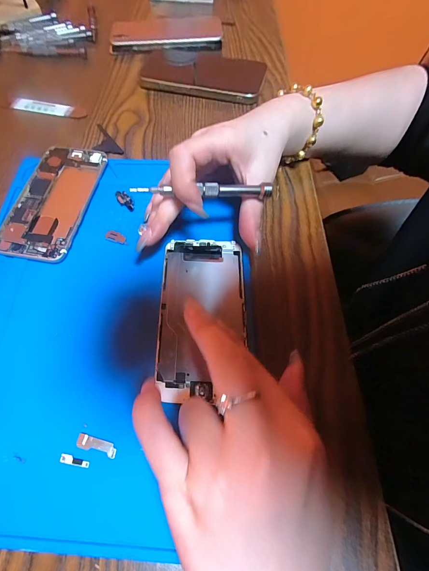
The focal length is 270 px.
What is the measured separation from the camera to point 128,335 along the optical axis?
0.629ft

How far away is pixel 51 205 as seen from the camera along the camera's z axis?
0.25 m

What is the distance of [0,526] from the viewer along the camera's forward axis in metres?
0.12

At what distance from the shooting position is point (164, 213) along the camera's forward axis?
0.21 m

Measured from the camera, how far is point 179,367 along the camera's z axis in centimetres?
18.1

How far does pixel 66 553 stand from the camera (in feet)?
0.39

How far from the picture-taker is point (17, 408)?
155 millimetres

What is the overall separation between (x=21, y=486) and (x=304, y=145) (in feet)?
1.13

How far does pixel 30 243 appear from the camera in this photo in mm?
222

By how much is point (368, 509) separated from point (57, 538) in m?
0.18

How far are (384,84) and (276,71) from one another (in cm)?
14.6

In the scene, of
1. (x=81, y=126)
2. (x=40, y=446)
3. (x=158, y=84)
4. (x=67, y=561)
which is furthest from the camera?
(x=158, y=84)

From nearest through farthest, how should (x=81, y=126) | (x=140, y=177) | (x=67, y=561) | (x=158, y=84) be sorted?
(x=67, y=561), (x=140, y=177), (x=81, y=126), (x=158, y=84)

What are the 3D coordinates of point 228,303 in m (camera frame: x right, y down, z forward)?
(0.007, 0.017, 0.211)

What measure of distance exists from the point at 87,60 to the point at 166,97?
0.458 ft

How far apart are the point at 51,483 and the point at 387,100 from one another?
16.59 inches

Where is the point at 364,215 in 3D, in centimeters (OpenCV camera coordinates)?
(24.9, -11.0, 54.2)

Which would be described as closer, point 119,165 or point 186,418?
point 186,418

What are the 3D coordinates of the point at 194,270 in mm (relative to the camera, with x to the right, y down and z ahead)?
(-19, -8, 223)

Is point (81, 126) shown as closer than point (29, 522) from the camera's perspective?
No

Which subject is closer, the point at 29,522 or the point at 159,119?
the point at 29,522

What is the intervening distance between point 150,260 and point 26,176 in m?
0.16

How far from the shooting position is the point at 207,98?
364 mm
